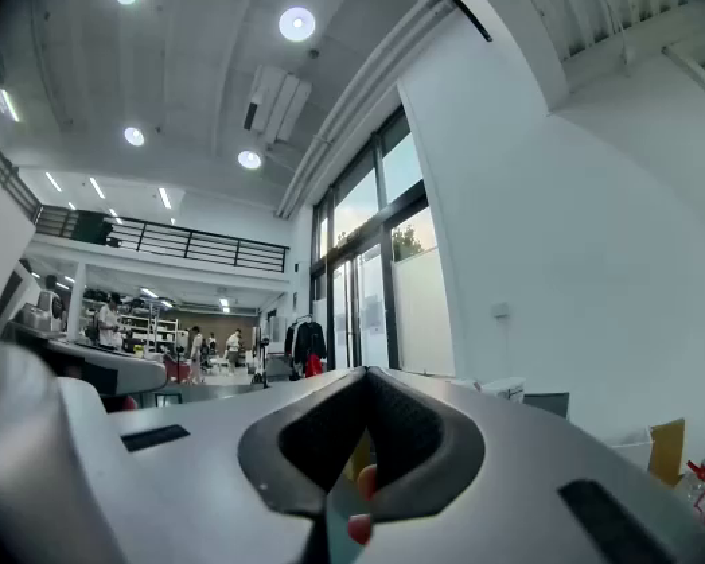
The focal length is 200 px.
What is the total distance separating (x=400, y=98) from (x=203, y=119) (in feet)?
15.24

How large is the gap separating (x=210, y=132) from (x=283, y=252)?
12.805 feet

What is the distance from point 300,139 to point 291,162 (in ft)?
2.26

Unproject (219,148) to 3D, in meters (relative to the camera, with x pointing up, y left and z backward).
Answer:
(3.576, 3.712, -4.446)

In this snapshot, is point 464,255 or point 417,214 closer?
point 464,255

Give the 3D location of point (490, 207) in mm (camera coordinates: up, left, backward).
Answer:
(514, -965, -1193)

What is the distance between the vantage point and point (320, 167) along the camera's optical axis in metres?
4.43

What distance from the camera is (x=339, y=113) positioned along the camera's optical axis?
10.535 ft

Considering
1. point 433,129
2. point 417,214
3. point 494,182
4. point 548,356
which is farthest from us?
point 417,214

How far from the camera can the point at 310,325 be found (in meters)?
3.59

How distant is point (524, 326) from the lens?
97.6cm

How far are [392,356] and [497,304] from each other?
4.729ft

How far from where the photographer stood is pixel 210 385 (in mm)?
4021

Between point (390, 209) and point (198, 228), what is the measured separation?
17.340 ft

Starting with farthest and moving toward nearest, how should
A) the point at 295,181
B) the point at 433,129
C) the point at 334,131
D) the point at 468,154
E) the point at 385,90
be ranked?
the point at 295,181 → the point at 334,131 → the point at 385,90 → the point at 433,129 → the point at 468,154

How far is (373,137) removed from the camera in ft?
10.78

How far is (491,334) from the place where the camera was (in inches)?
45.02

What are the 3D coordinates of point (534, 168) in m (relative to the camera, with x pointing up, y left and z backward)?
(0.718, -1.167, -0.907)

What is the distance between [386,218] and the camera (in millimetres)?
2572

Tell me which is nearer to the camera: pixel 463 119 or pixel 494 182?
pixel 494 182

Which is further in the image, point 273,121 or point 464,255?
point 273,121

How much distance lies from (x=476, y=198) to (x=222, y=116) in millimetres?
5710

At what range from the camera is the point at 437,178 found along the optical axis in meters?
1.61
